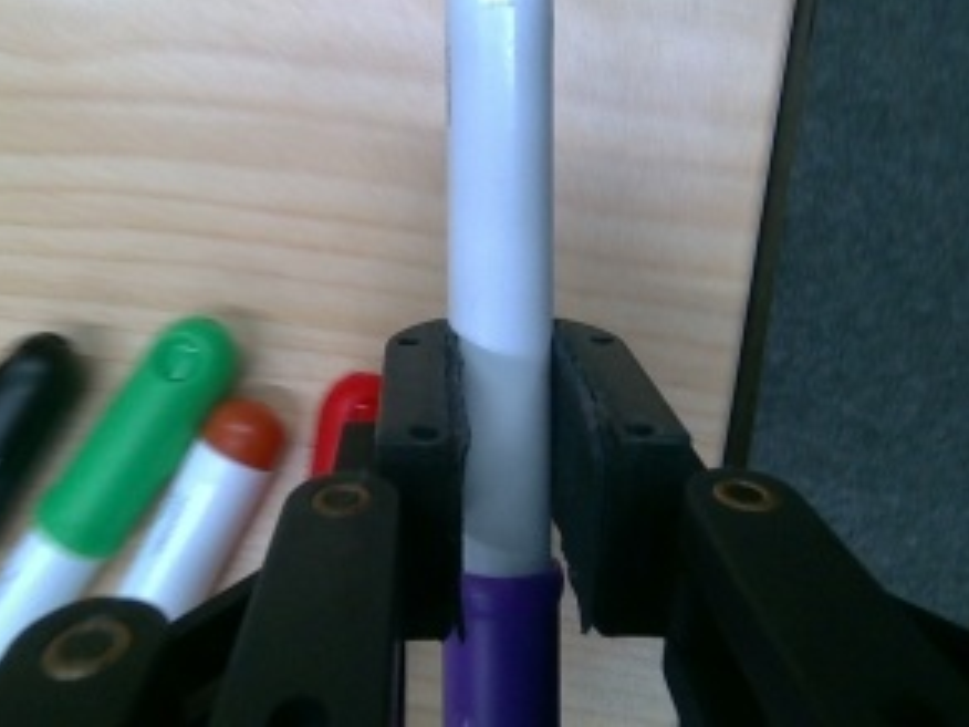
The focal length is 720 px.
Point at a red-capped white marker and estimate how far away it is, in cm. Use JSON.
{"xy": [220, 483], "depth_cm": 13.0}
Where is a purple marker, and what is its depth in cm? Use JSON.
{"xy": [502, 662], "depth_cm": 8.9}
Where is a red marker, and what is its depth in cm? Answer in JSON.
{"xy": [353, 400], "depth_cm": 12.7}
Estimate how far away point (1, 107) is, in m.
0.147
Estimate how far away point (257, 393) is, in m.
0.144
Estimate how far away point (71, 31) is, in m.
0.147
